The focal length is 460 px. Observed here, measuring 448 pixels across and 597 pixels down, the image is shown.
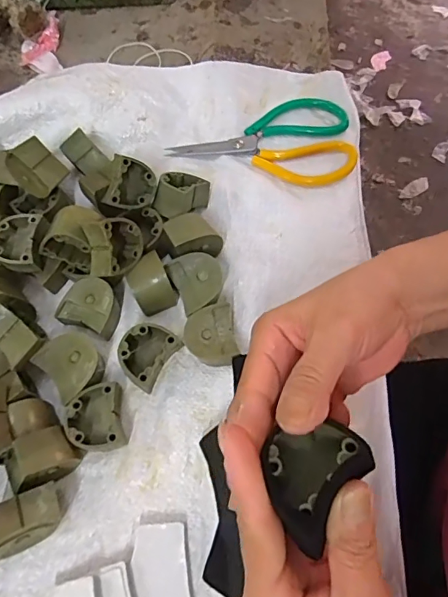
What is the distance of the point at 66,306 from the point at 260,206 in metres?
0.195

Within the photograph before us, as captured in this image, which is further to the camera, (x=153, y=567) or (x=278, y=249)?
(x=278, y=249)

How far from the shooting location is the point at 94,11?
564 millimetres

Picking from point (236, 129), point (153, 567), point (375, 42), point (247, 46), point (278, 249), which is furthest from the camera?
point (375, 42)

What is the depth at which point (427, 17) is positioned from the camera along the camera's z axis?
4.673 ft

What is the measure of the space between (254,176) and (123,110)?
0.159 meters

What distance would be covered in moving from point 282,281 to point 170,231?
10.6 cm

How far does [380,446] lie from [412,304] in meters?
0.146

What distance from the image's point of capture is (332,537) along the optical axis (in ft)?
0.723

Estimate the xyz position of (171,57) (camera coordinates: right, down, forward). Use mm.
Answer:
(-63, -296, 519)

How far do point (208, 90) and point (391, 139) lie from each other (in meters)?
0.969

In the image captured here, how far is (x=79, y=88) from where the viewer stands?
465 mm

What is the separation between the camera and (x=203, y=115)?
473 millimetres

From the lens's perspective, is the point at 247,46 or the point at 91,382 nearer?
the point at 91,382

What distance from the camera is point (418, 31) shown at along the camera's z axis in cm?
140.0

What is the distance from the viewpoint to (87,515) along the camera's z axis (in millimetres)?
371

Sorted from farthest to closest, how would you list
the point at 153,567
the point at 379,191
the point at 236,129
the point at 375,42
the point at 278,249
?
the point at 375,42, the point at 379,191, the point at 236,129, the point at 278,249, the point at 153,567

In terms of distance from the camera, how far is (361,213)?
43.2cm

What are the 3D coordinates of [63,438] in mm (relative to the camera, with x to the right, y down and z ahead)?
(-113, 94, 363)

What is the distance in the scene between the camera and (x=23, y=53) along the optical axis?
1.790ft

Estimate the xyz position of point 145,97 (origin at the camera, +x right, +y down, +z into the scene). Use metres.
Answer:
(-0.083, -0.220, 0.469)

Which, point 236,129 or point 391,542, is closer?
point 391,542

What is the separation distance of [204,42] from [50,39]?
194mm
